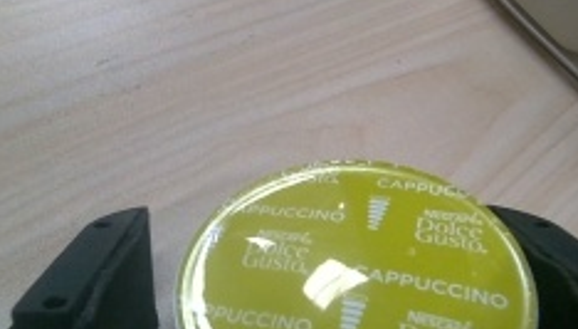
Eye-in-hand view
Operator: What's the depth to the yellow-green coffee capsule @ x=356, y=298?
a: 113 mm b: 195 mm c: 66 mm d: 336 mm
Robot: c
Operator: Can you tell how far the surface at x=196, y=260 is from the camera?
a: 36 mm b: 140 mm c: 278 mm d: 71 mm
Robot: d
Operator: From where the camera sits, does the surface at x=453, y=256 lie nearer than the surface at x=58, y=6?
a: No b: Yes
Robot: b
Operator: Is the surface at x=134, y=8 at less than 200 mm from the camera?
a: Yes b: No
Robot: a
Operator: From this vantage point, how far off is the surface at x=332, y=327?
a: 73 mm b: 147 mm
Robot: a
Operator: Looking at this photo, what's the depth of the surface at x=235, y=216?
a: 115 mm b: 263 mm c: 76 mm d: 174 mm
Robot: c
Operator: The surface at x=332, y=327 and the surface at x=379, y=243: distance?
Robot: 13 mm
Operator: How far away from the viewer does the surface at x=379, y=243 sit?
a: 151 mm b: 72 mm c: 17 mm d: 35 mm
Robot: b
